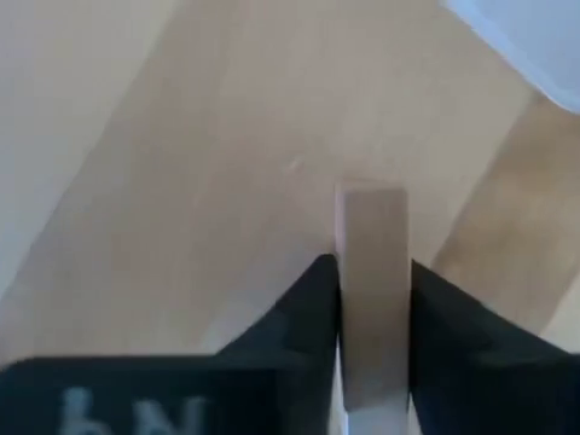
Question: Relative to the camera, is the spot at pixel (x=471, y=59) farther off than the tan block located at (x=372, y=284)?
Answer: yes

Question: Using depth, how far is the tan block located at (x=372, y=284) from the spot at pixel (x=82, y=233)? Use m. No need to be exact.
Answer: approx. 0.07 metres

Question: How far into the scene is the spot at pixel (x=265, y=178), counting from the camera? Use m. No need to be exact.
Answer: approx. 0.10 metres

